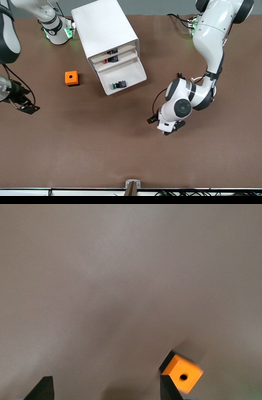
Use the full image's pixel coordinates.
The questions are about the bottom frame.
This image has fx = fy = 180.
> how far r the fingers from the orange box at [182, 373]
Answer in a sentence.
It's 14.2 inches.
